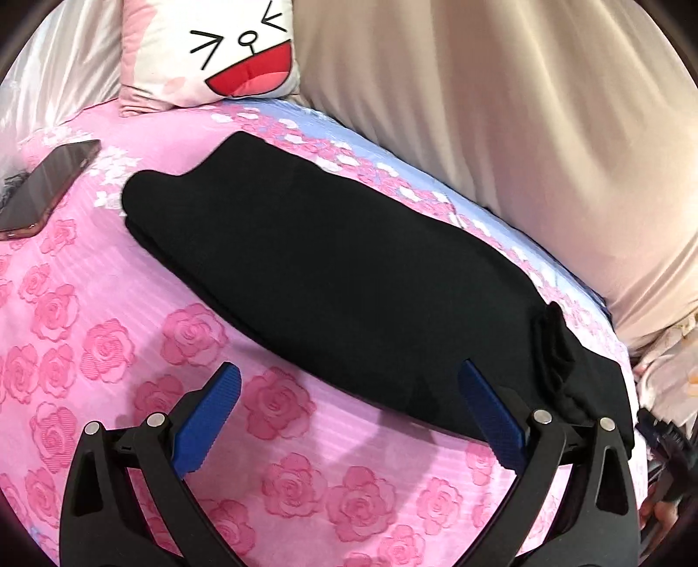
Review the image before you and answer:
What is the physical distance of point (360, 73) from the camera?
364mm

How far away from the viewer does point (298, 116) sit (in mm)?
424

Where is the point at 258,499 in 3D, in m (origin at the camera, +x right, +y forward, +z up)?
(-0.037, 0.079, -0.089)

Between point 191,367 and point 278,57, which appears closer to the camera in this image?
point 191,367

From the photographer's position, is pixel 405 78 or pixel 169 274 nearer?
pixel 169 274

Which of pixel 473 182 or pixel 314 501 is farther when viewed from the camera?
pixel 473 182

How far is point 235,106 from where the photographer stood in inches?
14.53

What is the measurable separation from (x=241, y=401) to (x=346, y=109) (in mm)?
507

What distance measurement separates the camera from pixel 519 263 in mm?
393

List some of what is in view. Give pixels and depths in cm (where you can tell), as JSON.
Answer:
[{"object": "cartoon-face pillow", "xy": [210, 48]}, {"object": "bedsheet", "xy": [109, 349]}, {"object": "black pants", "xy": [332, 279], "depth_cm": 16.2}, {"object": "phone", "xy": [44, 188]}]

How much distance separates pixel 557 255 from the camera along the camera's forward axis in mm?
448

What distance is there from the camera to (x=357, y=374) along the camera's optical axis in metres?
0.135

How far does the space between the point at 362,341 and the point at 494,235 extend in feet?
1.272

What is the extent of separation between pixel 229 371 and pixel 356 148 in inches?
16.50

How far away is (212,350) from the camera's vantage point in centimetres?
11.7

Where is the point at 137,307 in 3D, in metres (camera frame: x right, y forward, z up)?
(-0.110, 0.109, -0.013)

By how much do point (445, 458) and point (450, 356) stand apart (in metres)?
0.065

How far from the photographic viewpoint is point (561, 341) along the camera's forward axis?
0.190m
